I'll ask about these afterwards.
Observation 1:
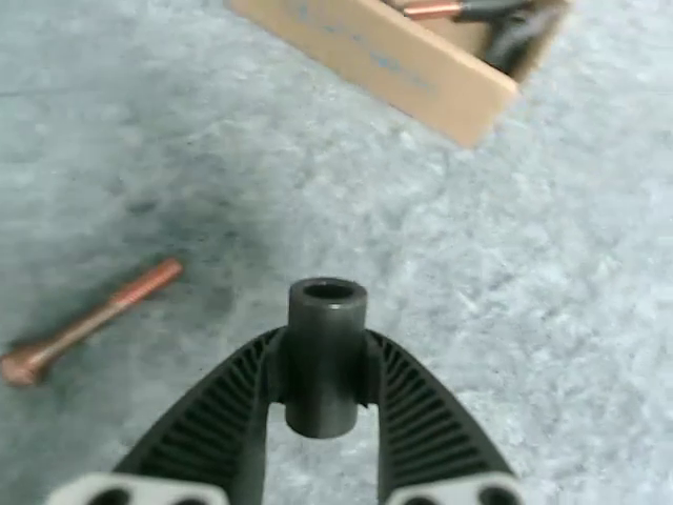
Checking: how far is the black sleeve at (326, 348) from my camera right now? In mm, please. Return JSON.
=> {"answer_mm": 111}
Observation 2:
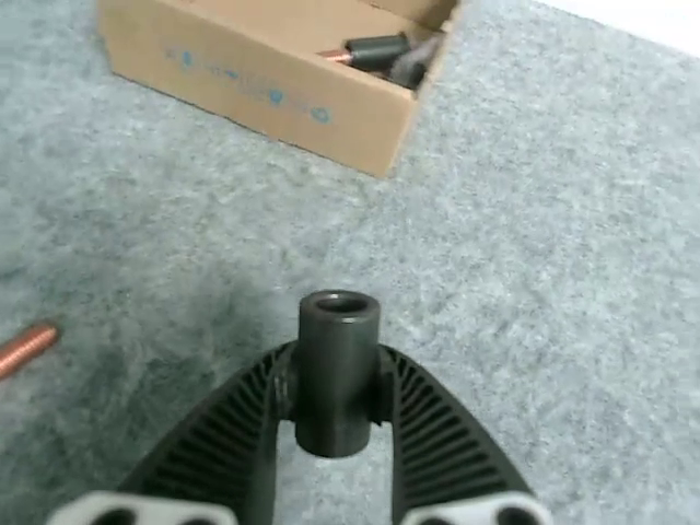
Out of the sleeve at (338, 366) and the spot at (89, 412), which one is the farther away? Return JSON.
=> {"answer": "spot at (89, 412)"}
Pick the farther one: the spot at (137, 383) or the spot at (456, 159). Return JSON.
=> {"answer": "spot at (456, 159)"}
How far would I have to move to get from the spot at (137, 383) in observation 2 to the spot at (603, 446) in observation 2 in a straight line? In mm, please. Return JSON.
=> {"answer_mm": 173}
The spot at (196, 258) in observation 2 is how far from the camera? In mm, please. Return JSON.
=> {"answer_mm": 202}
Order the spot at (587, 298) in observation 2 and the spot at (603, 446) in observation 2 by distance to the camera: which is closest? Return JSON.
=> {"answer": "spot at (603, 446) in observation 2"}
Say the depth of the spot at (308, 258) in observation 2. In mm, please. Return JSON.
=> {"answer_mm": 212}
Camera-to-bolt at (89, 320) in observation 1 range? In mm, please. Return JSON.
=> {"answer_mm": 190}
